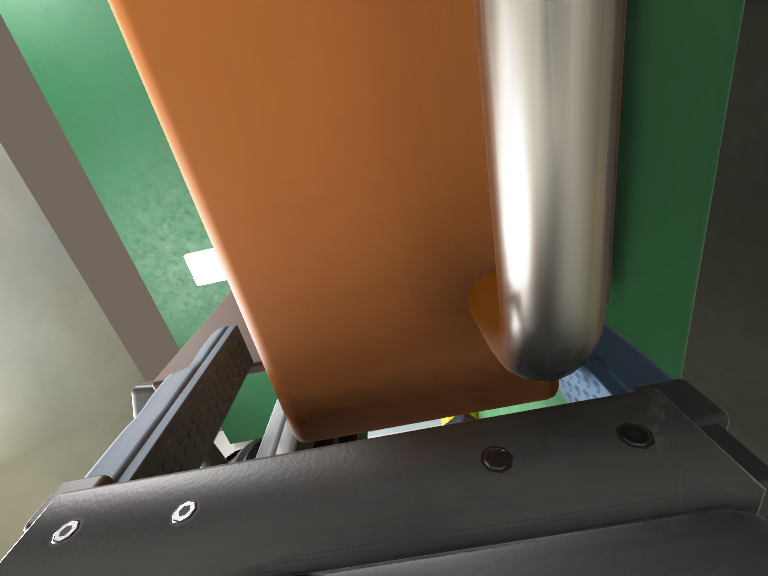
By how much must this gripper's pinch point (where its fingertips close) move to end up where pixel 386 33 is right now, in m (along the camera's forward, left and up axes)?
(-0.097, -0.006, 0.052)

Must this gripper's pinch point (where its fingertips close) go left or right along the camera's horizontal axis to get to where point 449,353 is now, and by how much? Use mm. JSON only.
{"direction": "right", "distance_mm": 20}

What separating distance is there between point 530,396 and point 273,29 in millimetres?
89

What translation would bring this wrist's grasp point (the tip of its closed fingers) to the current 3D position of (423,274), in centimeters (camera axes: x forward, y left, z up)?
(-8.0, -1.3, 1.6)

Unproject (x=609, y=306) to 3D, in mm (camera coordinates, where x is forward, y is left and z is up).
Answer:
(170, -106, -9)

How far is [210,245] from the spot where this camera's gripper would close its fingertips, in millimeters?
2277

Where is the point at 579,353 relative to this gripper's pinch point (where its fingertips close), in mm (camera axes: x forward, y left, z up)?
(-110, -28, 5)

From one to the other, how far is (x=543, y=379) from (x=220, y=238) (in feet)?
0.196

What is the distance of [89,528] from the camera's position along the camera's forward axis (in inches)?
2.32

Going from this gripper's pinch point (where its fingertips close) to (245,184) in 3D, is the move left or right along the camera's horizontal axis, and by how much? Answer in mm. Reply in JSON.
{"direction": "left", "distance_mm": 19}

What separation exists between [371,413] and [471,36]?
3.05 inches

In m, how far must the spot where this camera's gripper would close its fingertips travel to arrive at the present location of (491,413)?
0.447

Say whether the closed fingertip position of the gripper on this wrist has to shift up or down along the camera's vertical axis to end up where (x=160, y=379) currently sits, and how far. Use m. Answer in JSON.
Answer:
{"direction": "down", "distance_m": 0.029}

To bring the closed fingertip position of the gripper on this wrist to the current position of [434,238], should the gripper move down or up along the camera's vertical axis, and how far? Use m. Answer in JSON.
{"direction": "up", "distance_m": 0.022}

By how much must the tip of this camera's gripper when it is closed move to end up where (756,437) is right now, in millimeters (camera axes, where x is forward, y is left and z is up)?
(774, -964, -372)

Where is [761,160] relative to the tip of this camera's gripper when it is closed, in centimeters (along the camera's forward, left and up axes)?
(62.5, -82.1, 28.8)

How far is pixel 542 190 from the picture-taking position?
0.034 metres

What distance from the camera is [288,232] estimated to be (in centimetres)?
6.8

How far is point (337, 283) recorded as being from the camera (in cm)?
7.2

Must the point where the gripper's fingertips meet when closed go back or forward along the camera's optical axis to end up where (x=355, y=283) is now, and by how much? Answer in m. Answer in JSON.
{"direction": "back", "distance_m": 0.080}
